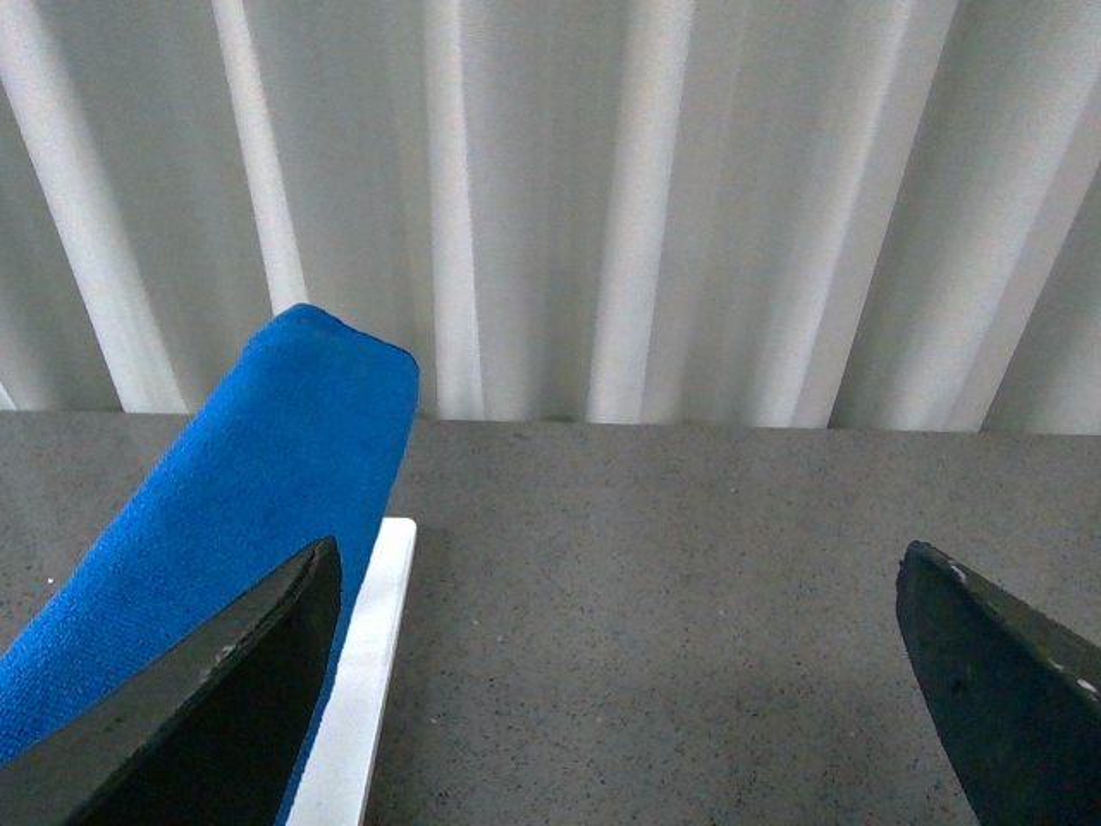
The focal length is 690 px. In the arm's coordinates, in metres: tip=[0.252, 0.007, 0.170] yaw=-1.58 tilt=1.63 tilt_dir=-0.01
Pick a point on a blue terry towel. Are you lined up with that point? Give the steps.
Blue terry towel: pixel (288, 456)
Where the gripper would land, going straight down: below the picture
Gap right in the picture ≈ -0.131 m
Gap up in the picture ≈ 0.206 m
Picture right, in the arm's axes = (cos(yaw), sin(yaw)) = (cos(-1.58), sin(-1.58)) = (-0.009, -1.000)
Picture up, in the arm's axes = (-sin(yaw), cos(yaw)) = (1.000, -0.009)
Move = gap right × picture right + gap up × picture up = -0.131 × (-0.009, -1.000) + 0.206 × (1.000, -0.009) = (0.207, 0.129) m
New position = tip + move = (0.252, 0.007) + (0.207, 0.129) = (0.459, 0.136) m
Length of the move = √(0.207² + 0.129²) = 0.244 m
Lined up (within 0.02 m)? 0.244 ≥ 0.02, so no
